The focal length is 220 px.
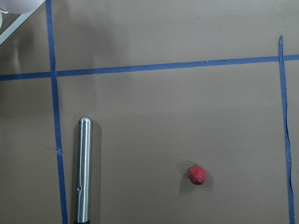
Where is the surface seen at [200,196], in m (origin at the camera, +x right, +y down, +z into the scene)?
(0.089, 0.146, 0.380)

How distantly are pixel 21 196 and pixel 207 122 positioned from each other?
34.7 cm

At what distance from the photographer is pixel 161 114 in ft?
1.24

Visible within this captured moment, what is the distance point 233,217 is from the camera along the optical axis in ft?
1.25

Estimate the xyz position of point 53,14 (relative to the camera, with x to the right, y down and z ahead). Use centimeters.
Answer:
(-16.6, -17.1, 37.4)

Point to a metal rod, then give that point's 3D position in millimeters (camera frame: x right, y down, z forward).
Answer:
(84, 168), at (-108, 91, 358)

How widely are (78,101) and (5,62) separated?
14.4cm

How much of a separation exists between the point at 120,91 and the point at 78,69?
0.269 ft

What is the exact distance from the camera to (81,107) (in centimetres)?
37.6

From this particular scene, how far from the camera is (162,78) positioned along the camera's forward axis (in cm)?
37.8

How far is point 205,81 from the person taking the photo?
0.38m

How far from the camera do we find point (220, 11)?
0.38 meters

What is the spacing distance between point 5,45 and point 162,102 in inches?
11.38

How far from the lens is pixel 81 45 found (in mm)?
375

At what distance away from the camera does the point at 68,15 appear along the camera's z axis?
375 mm
